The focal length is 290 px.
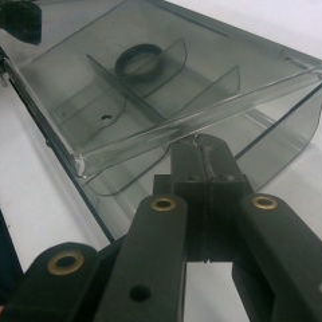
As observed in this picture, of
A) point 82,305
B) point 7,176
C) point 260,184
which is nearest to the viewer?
point 82,305

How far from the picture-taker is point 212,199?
0.084 m

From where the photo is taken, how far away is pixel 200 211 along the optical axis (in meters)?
0.085

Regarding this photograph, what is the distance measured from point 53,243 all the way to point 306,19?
250mm

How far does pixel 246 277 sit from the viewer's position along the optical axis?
0.244ft

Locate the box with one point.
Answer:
[160,87]

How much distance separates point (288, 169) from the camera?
159mm

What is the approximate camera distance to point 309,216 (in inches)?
5.57

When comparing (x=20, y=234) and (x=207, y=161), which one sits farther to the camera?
(x=20, y=234)

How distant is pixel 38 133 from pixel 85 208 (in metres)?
0.095

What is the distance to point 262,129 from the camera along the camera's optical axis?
0.178 meters

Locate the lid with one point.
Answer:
(113, 61)

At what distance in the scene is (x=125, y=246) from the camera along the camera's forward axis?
62 millimetres

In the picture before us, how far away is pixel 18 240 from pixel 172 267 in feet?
0.541

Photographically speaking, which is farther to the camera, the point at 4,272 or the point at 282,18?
the point at 4,272

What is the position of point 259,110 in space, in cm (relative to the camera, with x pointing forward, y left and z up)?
(18.6, -6.4, 3.3)

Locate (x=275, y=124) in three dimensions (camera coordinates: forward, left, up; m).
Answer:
(0.127, -0.051, 0.016)

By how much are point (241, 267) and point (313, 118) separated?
10.3 centimetres

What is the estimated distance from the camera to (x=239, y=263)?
0.080m
